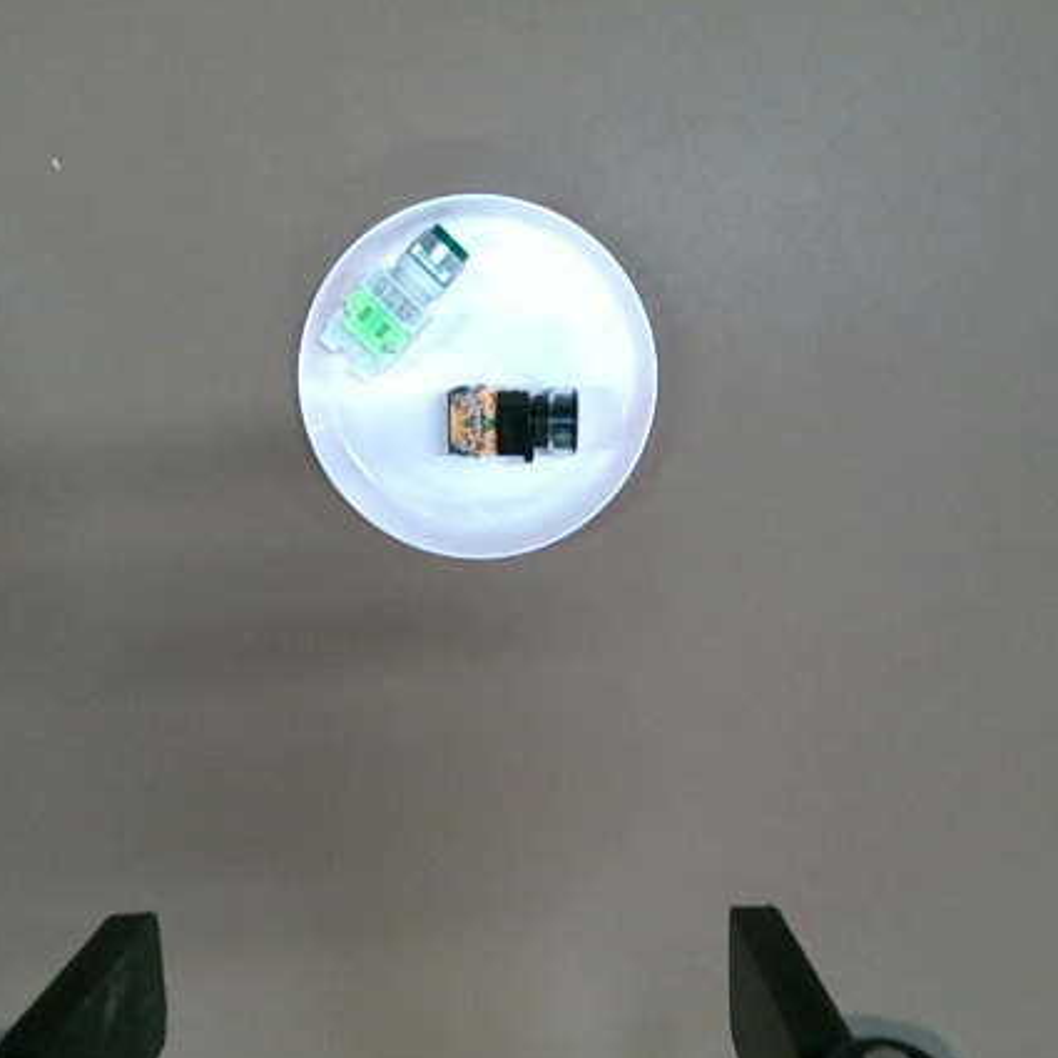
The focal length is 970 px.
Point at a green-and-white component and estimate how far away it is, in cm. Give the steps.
Position in the image: (384, 312)
Edges: (346, 352), (457, 241)
Size in pixels = √((457 - 346)² + (352 - 241)²) = 157 px
Physical size ≈ 7.8 cm
Depth = focal length · physical size / size in pixels = 970 · 7.8 / 157 = 48.2 cm
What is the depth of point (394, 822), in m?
0.58
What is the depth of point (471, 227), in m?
0.49
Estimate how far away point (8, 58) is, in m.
0.47
